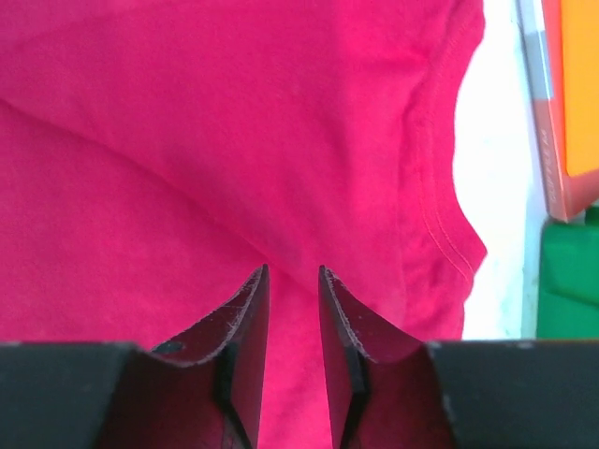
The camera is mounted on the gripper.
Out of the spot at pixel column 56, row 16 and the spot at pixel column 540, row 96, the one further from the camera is the spot at pixel column 540, row 96.
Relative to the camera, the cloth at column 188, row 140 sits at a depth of 0.163 metres.
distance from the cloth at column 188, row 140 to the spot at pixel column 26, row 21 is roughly 0.070 metres
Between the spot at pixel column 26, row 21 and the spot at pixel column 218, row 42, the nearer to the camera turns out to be the spot at pixel column 26, row 21.
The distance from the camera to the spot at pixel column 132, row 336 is 0.164 metres.
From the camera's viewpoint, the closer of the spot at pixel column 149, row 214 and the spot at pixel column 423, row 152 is the spot at pixel column 149, row 214.
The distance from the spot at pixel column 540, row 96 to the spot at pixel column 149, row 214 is 0.252 metres.
